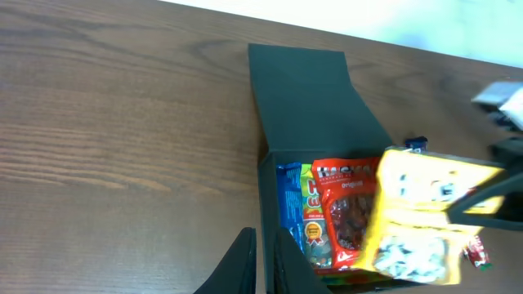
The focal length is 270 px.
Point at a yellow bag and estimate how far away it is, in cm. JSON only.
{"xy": [414, 244], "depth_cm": 25.3}
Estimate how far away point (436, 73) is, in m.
0.590
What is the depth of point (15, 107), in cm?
37.0
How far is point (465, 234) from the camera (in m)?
0.247
